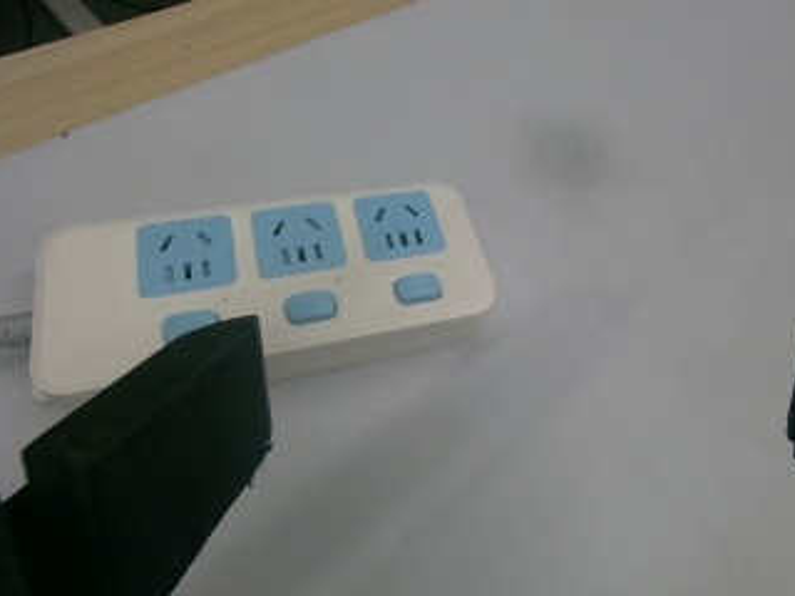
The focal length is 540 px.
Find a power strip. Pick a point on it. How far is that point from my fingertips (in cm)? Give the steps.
Where the fingertips would meet: pixel (525, 334), depth ~ 11.4 cm
Power strip: pixel (356, 271), depth ~ 21.6 cm
Forward = object depth - fingertip depth = 21.6 - 11.4 = 10.2 cm
Right of the fingertips ~ -5.9 cm
Down from the fingertips ~ -1.8 cm
Distance = sqrt(forward**2 + right**2 + down**2) = sqrt(10.2**2 + (-5.9)**2 + (-1.8)**2) = 11.9 cm
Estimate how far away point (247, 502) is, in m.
0.197
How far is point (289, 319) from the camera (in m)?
0.200
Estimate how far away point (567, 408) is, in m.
0.238
